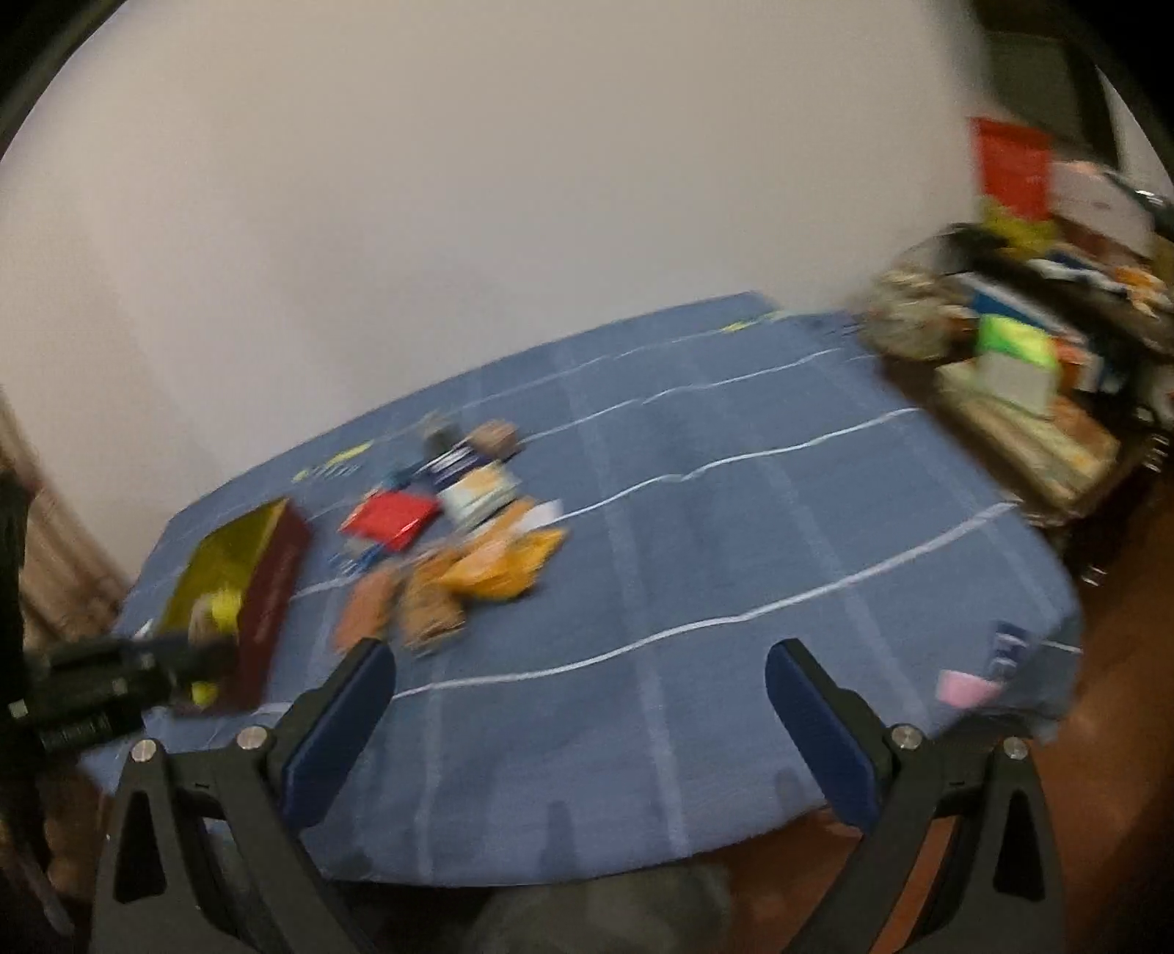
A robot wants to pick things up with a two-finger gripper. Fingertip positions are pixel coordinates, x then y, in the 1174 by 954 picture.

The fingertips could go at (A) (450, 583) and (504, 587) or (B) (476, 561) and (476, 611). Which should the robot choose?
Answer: B

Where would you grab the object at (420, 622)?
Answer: [[488, 613], [530, 526]]

